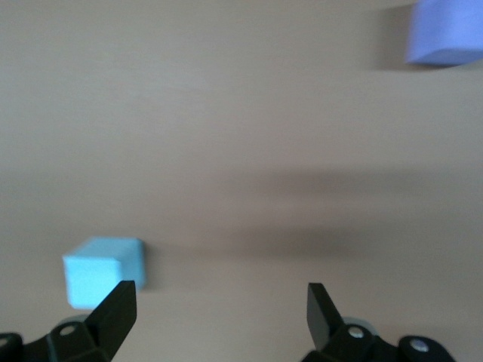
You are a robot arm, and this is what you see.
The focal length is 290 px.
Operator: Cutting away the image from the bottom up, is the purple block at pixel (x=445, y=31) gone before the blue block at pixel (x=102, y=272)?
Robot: No.
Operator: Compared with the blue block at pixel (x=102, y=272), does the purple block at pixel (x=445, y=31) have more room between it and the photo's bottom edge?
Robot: Yes.
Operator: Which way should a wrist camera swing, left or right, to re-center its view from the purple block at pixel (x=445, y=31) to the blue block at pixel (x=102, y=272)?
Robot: Left.
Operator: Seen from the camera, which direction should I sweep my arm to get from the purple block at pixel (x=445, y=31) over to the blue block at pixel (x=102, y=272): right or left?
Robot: Left.
